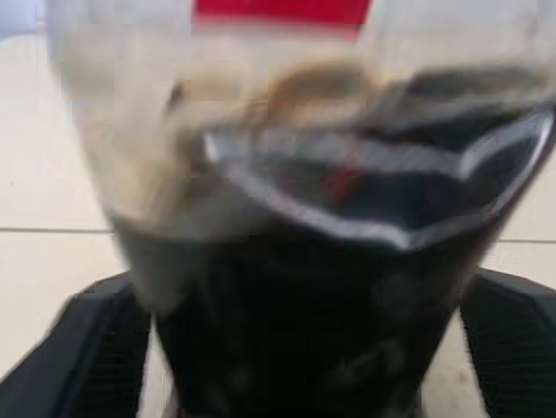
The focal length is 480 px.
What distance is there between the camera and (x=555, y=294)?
0.075 m

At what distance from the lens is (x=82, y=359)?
2.47 inches

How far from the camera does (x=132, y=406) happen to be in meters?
0.075

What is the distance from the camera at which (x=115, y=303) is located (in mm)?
74

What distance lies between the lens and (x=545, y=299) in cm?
7.4

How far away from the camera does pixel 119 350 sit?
0.072 meters

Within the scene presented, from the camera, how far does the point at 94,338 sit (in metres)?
0.066

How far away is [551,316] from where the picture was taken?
7.0 centimetres
